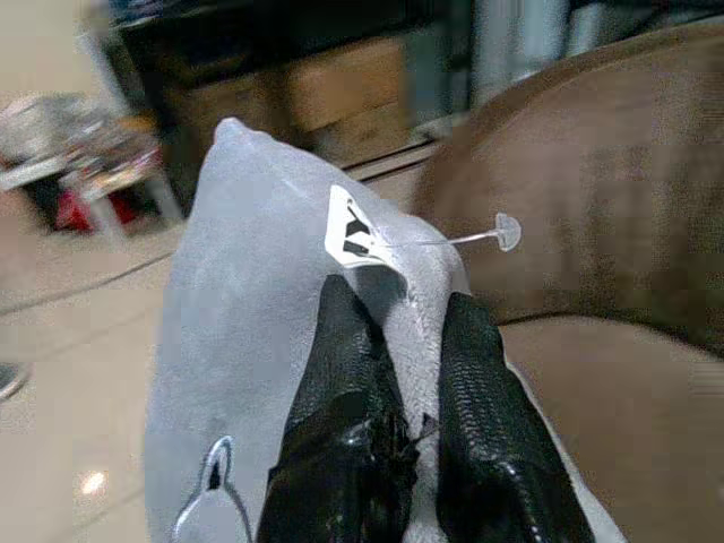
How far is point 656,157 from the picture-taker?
22.03 inches

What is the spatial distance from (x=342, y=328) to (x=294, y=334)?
55mm

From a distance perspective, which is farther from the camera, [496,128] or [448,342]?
[496,128]

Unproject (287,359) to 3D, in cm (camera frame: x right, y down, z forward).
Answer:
(-2.0, 2.4, 12.1)

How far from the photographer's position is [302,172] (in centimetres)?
16.0

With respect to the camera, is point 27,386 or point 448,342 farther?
point 27,386

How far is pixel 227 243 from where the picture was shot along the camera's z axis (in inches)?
6.60

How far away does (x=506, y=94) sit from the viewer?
24.49 inches

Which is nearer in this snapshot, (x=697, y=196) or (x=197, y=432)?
(x=197, y=432)

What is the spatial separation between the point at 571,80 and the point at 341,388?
63.6cm

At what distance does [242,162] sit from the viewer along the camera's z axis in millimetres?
191

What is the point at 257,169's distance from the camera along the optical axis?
177mm

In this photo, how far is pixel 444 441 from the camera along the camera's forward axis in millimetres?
60

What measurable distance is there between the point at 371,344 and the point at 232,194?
0.135m

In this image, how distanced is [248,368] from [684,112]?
0.616m

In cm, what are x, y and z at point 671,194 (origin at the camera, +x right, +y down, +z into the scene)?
(37.0, -8.9, 56.1)

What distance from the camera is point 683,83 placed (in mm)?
547

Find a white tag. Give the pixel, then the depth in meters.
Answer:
(356, 232), 0.086 meters
